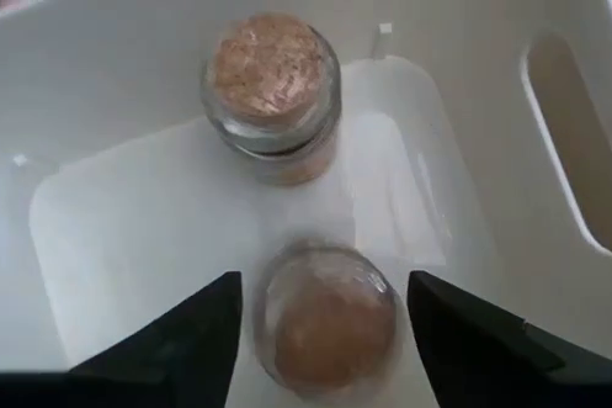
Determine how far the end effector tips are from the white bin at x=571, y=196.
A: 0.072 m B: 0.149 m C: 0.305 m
A: 0.072 m
